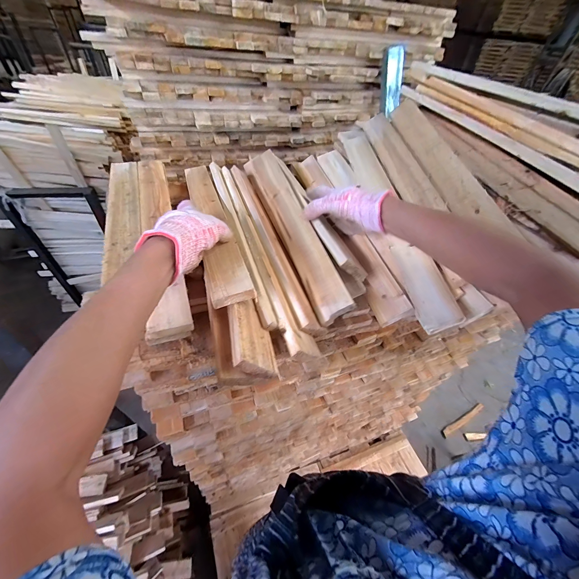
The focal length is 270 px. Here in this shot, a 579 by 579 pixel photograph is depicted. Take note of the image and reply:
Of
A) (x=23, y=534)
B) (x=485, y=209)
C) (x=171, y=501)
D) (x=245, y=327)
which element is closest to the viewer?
(x=23, y=534)

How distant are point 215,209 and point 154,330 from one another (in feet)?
0.850

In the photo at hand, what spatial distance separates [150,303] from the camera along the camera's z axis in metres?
0.274

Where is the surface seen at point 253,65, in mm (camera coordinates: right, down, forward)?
(-97, -605, 725)

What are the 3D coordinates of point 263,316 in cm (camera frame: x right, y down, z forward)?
(-3.3, 3.4, 34.6)

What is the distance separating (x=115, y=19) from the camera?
61.3 centimetres

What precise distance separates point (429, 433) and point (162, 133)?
2.264 meters

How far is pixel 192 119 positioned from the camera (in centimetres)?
77.3

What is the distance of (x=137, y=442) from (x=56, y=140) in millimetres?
1245

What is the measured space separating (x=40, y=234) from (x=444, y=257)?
1.883 meters

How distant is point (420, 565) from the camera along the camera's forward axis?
0.187 m

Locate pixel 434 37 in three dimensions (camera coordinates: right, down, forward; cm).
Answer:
(46.4, -80.6, 85.7)

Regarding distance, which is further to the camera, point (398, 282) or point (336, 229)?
point (336, 229)

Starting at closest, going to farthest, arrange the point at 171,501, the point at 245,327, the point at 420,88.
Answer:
the point at 245,327 < the point at 420,88 < the point at 171,501

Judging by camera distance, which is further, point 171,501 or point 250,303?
point 171,501

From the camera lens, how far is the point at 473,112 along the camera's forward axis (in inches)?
19.06

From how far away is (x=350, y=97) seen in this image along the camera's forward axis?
86.3 cm

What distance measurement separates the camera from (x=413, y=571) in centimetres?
18.8

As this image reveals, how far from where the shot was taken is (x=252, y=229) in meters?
0.467

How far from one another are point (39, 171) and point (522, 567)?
178.5cm

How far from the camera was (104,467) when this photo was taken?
0.897 m

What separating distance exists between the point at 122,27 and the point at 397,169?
71.0 cm

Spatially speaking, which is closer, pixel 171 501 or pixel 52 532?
pixel 52 532
